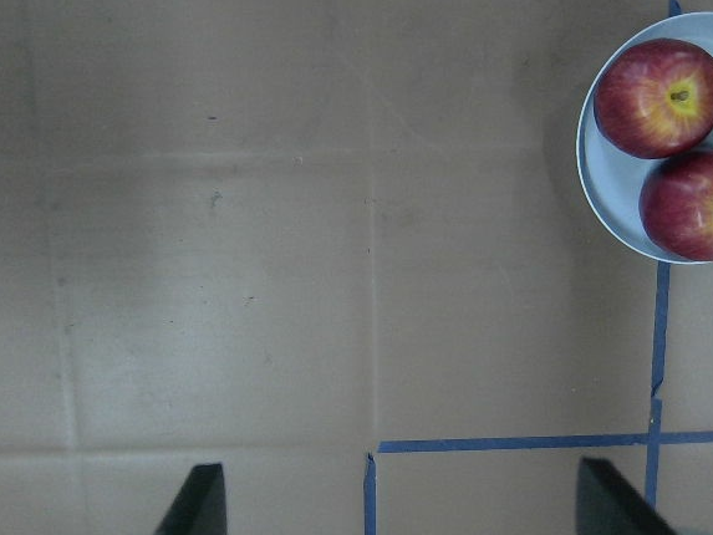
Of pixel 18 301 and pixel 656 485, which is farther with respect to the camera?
pixel 656 485

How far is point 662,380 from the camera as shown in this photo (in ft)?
1.555

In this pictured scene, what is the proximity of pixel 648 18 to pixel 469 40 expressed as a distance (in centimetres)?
13.6

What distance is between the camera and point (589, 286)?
46.2 cm

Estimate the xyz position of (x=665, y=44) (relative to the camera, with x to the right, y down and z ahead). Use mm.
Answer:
(203, -147, 379)

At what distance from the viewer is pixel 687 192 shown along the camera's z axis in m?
0.393

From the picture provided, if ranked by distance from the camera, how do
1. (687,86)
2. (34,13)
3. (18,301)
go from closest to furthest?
(687,86) → (34,13) → (18,301)

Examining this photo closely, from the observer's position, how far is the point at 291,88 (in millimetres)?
436

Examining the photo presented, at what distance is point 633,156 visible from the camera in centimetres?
41.0

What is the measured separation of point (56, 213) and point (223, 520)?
1.230ft

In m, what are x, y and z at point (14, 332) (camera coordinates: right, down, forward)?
(-0.273, 0.052, 0.458)

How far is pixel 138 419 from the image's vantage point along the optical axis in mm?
470

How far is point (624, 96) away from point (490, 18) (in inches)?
4.60

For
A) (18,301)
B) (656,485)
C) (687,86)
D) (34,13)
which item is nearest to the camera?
(687,86)

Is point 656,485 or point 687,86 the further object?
point 656,485

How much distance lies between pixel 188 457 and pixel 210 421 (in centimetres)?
3.7

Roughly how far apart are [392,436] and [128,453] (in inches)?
8.57

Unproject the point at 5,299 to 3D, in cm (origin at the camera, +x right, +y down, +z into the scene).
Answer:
(-27.8, 2.5, 45.4)

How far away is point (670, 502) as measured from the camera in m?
0.490

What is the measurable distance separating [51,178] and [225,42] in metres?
0.169

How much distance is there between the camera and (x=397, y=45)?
17.04 inches

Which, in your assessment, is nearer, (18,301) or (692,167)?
(692,167)

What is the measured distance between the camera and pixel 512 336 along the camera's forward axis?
0.466 meters
